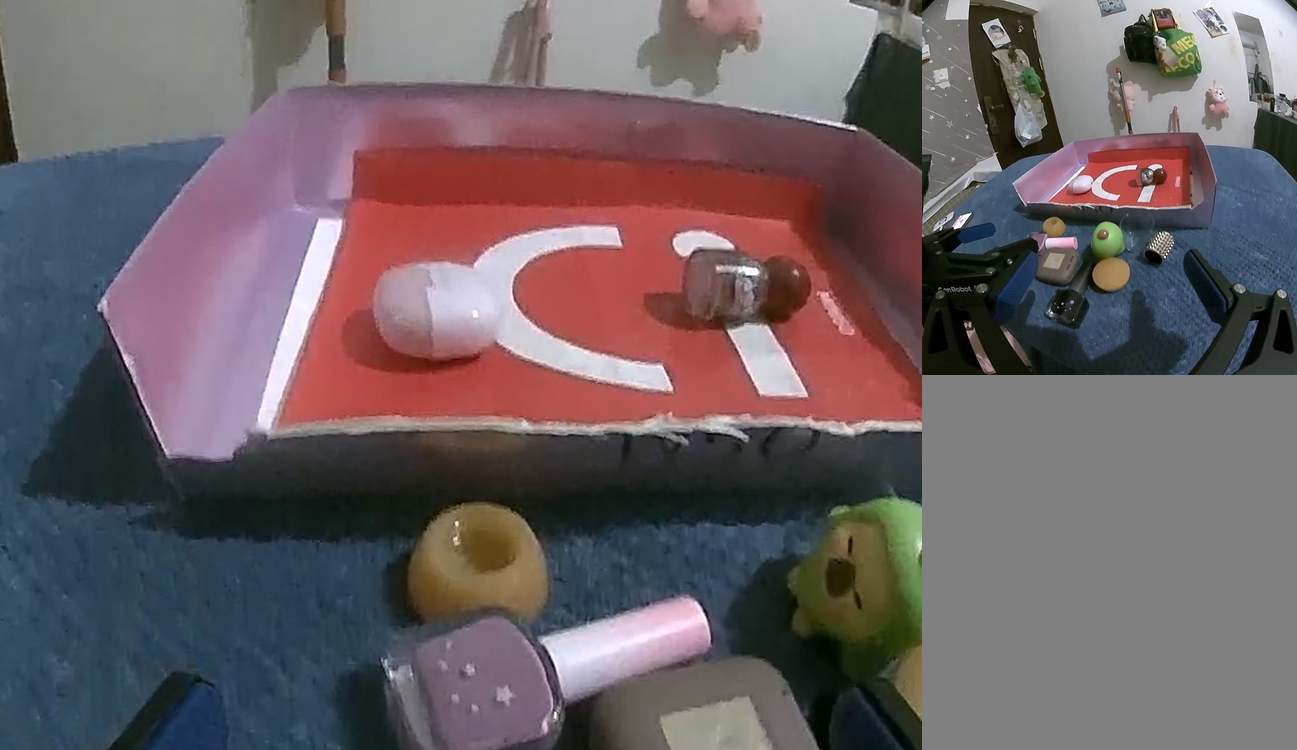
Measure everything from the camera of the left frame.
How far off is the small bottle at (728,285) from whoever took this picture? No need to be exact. 11 inches
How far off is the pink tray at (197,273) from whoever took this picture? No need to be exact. 9 inches
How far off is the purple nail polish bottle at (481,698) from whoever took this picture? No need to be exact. 5 inches
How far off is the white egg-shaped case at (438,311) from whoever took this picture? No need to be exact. 9 inches
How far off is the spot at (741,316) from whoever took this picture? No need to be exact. 11 inches
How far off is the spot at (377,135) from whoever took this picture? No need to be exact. 13 inches
